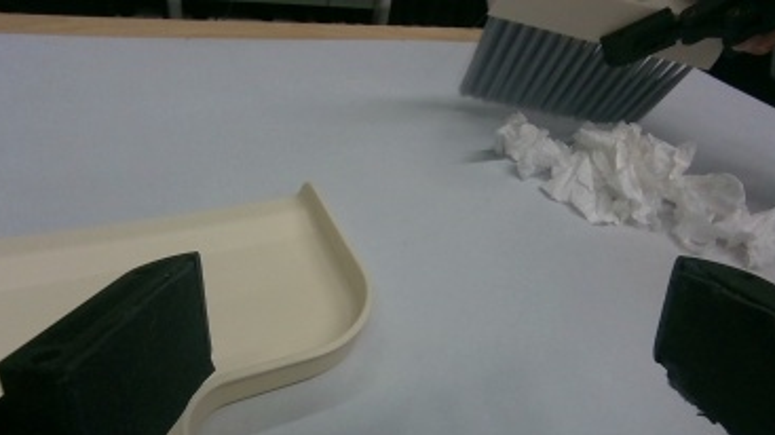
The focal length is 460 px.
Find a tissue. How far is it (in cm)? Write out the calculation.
Pixel: (613, 174)
Opposite edges: (632, 225), (657, 140)
Size in pixels = sqrt((657 - 632)^2 + (225 - 140)^2) = 89 px
True size ≈ 5.7 cm
Distance = focal length * true size / size in pixels = 460 * 5.7 / 89 = 29.5 cm
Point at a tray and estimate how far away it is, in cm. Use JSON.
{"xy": [288, 288], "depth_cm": 19.5}
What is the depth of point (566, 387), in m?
0.186
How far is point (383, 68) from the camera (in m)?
0.388
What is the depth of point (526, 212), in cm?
27.2
